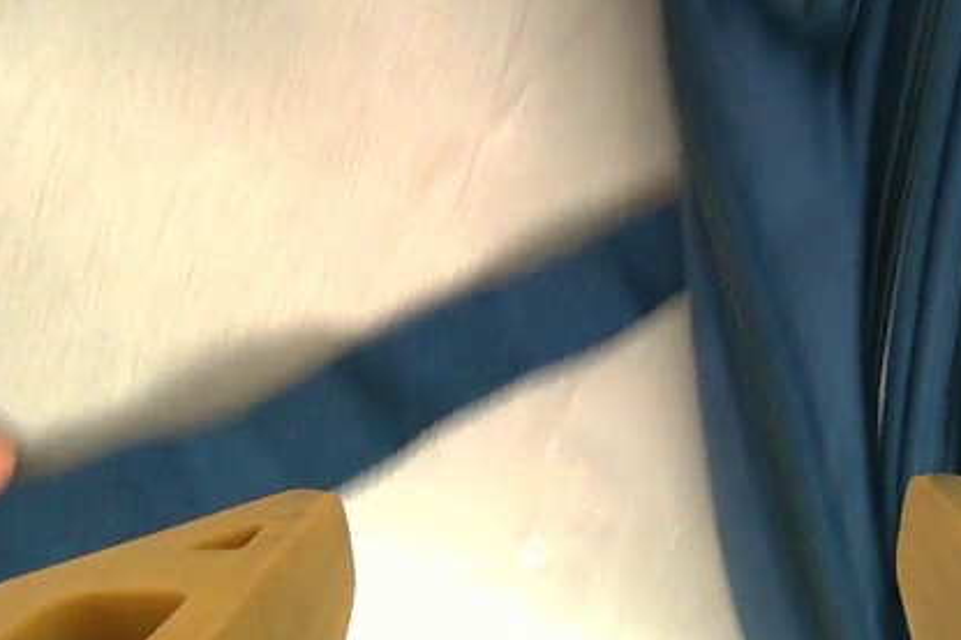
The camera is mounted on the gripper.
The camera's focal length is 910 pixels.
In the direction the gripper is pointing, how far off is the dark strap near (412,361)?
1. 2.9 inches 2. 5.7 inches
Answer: 1
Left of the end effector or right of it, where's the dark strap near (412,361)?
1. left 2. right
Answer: 1
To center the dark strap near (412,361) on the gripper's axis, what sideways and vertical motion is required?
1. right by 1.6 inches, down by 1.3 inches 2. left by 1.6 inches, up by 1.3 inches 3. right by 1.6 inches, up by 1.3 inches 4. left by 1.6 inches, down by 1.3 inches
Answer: 4
